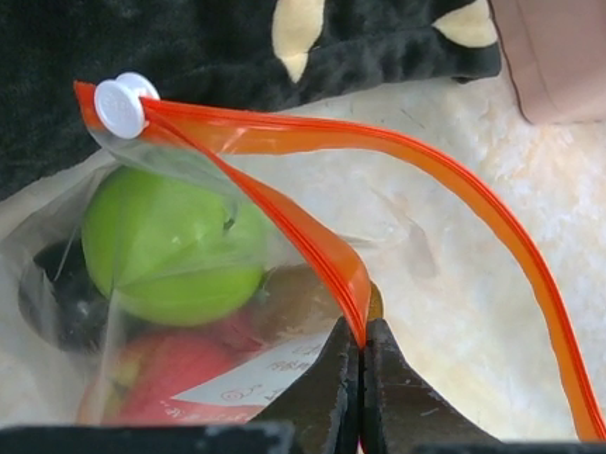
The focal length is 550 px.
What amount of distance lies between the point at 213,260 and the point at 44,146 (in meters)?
0.095

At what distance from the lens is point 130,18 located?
9.47 inches

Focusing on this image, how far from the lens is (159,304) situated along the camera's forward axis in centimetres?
25.5

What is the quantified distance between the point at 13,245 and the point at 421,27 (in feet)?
0.951

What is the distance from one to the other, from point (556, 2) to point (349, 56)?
0.641 ft

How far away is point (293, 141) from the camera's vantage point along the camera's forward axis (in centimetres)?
17.4

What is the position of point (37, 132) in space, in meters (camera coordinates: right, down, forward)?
(-0.117, -0.041, 0.259)

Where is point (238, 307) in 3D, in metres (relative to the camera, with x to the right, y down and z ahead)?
(-0.030, 0.037, 0.257)

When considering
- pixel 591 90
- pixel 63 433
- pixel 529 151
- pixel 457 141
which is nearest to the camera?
pixel 63 433

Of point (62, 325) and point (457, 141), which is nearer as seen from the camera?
point (62, 325)

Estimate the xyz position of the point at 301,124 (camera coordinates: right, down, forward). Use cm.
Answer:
(0.0, -3.1, 17.1)

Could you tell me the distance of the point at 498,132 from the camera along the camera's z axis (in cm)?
49.0

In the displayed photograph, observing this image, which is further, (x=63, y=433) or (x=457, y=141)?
(x=457, y=141)

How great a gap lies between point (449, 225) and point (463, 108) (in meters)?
0.112

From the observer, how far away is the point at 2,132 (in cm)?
24.2

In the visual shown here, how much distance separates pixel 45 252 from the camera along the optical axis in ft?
1.053

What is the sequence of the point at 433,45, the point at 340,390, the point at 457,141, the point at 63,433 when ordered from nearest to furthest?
the point at 63,433 → the point at 340,390 → the point at 433,45 → the point at 457,141

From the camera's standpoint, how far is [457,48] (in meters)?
0.398

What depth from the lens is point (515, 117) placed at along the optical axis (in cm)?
50.3

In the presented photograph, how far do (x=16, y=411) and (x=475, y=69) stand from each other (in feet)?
1.227

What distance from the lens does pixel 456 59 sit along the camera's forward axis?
403 mm

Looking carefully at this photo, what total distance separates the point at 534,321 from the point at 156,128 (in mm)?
390

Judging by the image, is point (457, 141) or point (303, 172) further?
point (457, 141)
